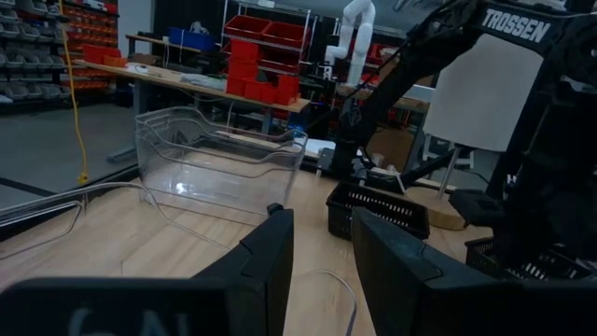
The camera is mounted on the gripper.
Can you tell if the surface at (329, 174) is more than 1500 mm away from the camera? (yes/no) No.
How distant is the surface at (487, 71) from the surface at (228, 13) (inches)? Approx. 152.9 in.
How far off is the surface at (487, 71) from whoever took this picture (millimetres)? Approx. 526 mm.
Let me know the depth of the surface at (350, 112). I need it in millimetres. Approx. 676 mm.
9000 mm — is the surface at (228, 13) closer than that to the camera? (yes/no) Yes.
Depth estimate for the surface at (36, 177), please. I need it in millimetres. Approx. 2015 mm.
